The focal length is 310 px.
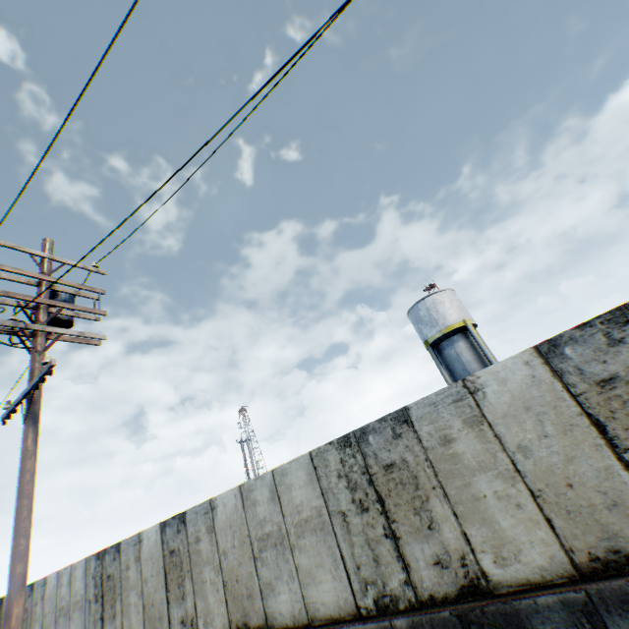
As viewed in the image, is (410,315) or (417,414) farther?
(410,315)

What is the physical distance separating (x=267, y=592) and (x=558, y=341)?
305 inches

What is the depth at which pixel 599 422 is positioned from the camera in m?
4.47

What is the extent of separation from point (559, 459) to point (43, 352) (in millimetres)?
9033

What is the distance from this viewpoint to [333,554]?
6.25 meters

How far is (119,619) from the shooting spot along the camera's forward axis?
9.66 meters

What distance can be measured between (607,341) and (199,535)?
10050 mm

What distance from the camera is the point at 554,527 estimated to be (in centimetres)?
449

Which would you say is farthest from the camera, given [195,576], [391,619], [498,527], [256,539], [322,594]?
[195,576]

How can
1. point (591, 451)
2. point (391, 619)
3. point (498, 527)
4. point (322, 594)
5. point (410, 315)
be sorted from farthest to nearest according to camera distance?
point (410, 315), point (322, 594), point (391, 619), point (498, 527), point (591, 451)

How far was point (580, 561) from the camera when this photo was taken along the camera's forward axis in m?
4.27

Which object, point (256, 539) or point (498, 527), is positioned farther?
point (256, 539)

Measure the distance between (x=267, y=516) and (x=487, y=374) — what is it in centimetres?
583

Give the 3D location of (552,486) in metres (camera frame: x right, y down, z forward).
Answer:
(3.49, 2.51, 4.60)

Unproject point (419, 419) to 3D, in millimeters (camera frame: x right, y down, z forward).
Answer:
(1958, 1958, 5883)

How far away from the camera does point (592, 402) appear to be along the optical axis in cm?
455

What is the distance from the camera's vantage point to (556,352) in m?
4.92

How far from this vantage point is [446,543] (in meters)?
5.20

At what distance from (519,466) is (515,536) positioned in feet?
3.27

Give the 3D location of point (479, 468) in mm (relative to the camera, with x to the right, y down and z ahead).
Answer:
(2707, 2529, 5172)

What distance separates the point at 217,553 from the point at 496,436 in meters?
7.36

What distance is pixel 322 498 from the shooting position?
665 centimetres
